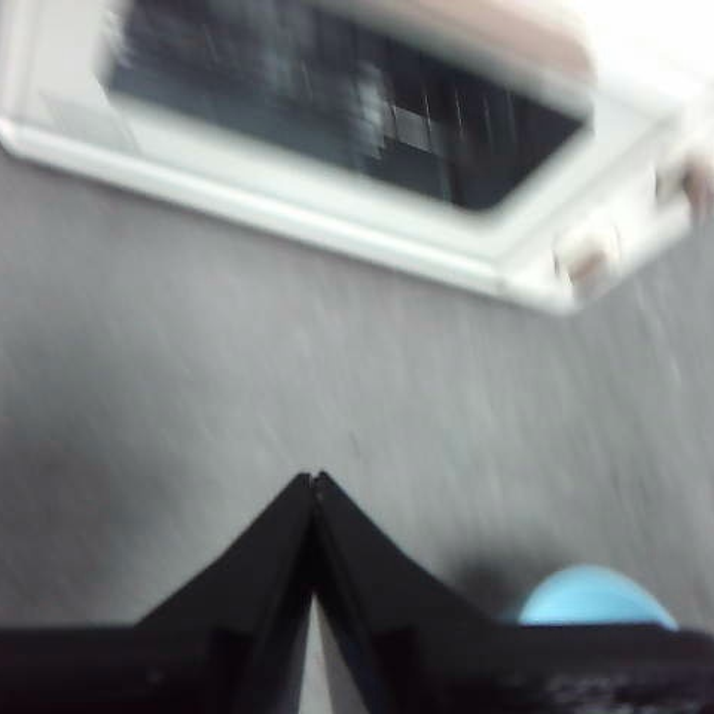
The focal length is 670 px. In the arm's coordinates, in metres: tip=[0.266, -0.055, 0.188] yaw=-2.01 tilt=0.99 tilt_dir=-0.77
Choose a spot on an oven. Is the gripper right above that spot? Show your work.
Oven: at (344, 133)
Where the gripper would land: (109, 659)
Offset right in the image ≈ 0.060 m
Offset up in the image ≈ 0.229 m
Image right, in the arm's axes = (cos(yaw), sin(yaw)) = (cos(-2.01), sin(-2.01)) = (-0.425, -0.905)
Image up, in the arm's axes = (-sin(yaw), cos(yaw)) = (0.905, -0.425)
Move = offset right · image right + offset up · image up = 0.060 · (-0.425, -0.905) + 0.229 · (0.905, -0.425) = (0.182, -0.152) m
Target = tip + move = (0.266, -0.055) + (0.182, -0.152) = (0.448, -0.207) m
Distance to move = √(0.182² + (-0.152)²) = 0.237 m
Lined up (within 0.02 m)? 0.237 ≥ 0.02, so no
